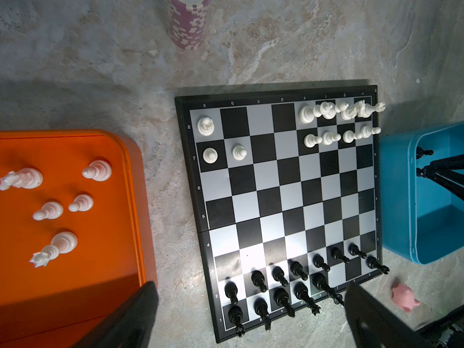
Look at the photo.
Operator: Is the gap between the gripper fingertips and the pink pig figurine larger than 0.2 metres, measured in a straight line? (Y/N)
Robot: Y
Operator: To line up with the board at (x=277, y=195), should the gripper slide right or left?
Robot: right
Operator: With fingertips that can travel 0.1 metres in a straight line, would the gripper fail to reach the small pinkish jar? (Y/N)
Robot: Y
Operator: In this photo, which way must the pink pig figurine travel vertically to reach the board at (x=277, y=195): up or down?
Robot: up
